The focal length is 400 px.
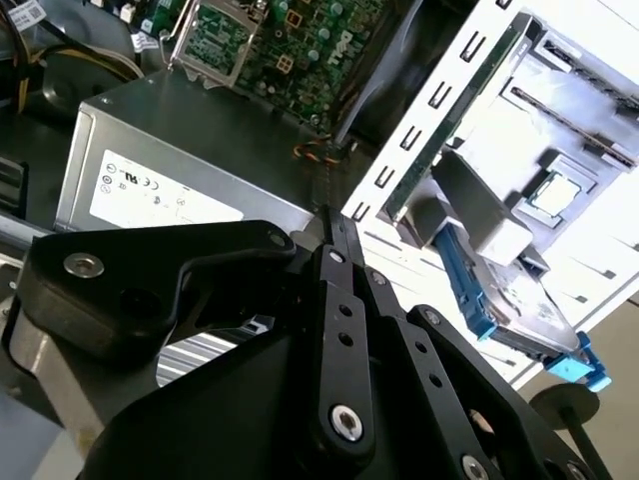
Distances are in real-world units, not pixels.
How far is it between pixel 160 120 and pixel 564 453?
0.734ft

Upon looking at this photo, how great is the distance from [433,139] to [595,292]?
31.2cm

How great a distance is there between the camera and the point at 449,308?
46.0cm

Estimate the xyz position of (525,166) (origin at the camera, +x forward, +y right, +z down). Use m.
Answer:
(0.362, 0.191, -0.067)

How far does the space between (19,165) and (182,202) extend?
0.088 metres

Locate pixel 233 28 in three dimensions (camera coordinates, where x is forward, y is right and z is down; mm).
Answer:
(299, -65, -161)

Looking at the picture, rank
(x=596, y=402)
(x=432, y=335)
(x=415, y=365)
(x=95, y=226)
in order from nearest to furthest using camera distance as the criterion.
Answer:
(x=415, y=365), (x=432, y=335), (x=95, y=226), (x=596, y=402)

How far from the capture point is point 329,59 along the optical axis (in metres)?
0.310

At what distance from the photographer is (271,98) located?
32.5cm

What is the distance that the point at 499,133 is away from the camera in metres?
0.345

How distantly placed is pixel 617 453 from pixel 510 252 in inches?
101.37

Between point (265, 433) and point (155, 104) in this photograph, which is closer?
point (265, 433)

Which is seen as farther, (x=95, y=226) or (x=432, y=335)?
(x=95, y=226)

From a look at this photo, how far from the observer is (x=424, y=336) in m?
0.098

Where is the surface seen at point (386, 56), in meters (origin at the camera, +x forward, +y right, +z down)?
(0.179, 0.031, -0.083)

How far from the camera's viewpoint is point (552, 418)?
73.15 inches

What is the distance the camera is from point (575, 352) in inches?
11.43

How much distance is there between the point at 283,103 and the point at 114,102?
0.491 ft

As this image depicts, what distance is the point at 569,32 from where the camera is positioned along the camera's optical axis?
30.9 cm

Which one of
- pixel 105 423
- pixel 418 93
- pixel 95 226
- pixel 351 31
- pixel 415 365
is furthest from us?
pixel 351 31

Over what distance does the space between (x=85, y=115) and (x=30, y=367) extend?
16.3 cm

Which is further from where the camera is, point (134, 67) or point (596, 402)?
point (596, 402)

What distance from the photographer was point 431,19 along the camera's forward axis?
175 millimetres
